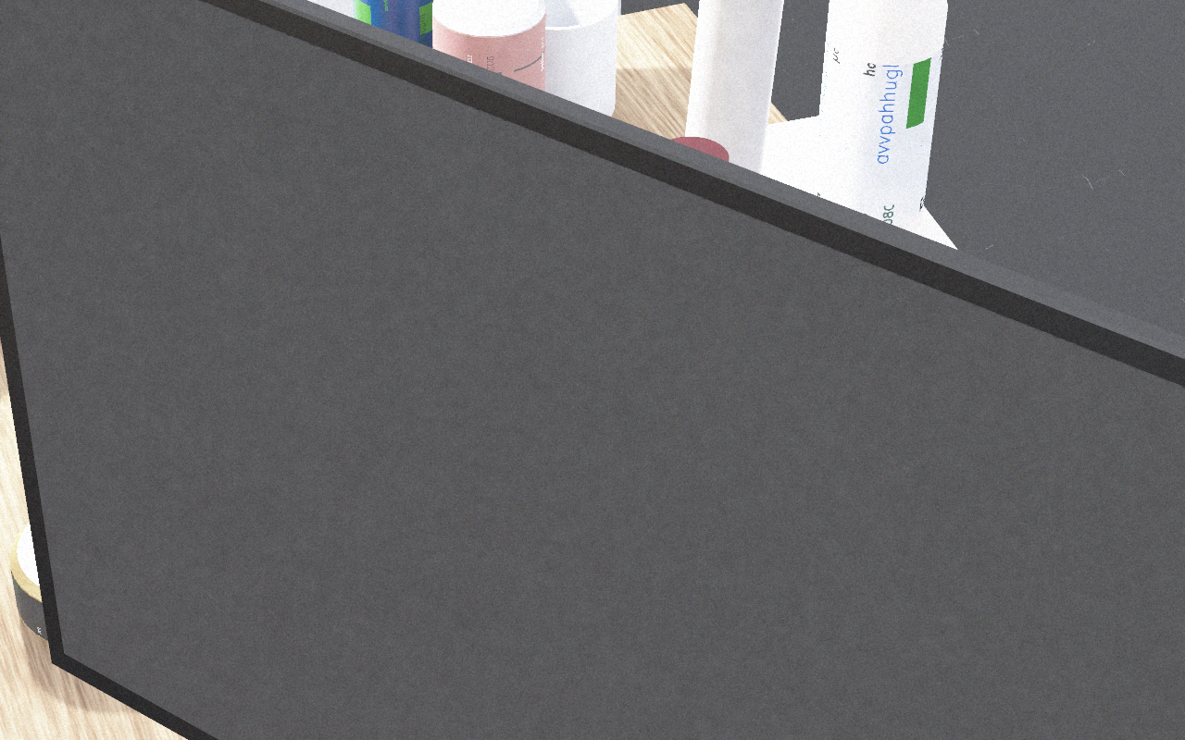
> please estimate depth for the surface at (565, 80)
about 1.55 m
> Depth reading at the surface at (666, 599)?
about 0.77 m
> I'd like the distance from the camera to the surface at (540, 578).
about 0.80 m
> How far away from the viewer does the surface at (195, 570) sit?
about 0.92 m
